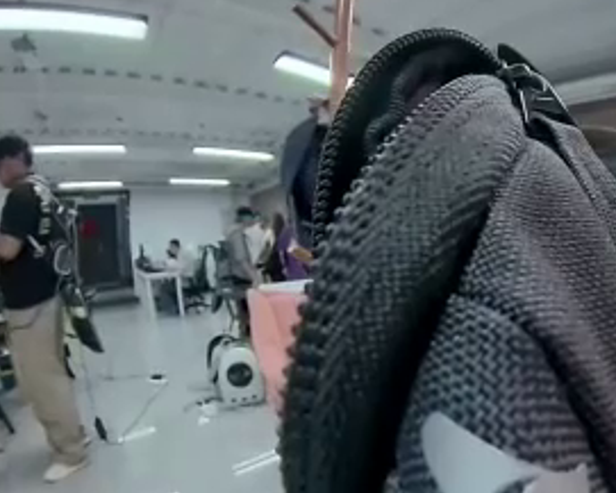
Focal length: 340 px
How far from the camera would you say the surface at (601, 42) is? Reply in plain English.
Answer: It's roughly 203 cm from the lens.
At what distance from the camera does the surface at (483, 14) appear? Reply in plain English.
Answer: Looks like 225 cm.
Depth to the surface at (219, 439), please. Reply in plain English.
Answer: Approximately 201 cm.
